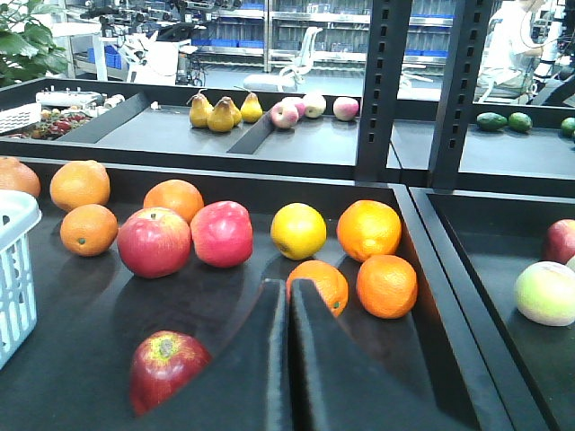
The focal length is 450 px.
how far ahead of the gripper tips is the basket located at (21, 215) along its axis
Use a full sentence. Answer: Counting only the direction the gripper points, the basket located at (21, 215) is ahead of the jaw tips by 12.0 in.
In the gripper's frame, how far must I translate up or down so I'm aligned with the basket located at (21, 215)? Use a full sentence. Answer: The TCP, moving up or down in gripper coordinates to center on the basket located at (21, 215), needs to go 3.9 in down.
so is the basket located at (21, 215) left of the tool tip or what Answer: yes
